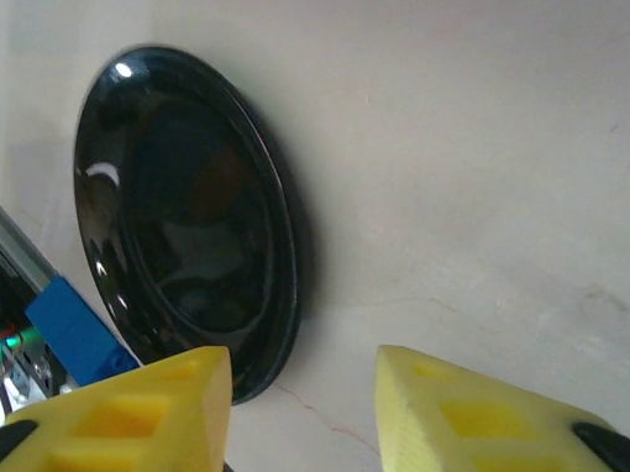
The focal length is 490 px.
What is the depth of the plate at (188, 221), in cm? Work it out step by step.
Actual size ≈ 14.3 cm
Edge pixels: (122, 52), (249, 400)
Size in the image = √((249 − 122)² + (400 − 52)²) = 370 px
Depth = focal length × actual size / size in the image = 490 × 14.3 / 370 = 18.9 cm
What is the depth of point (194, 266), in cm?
20.3
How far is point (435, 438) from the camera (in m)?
0.06
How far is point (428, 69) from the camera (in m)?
0.13
